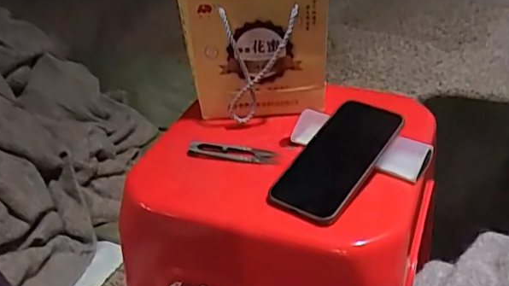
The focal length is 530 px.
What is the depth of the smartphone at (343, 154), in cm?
54.6
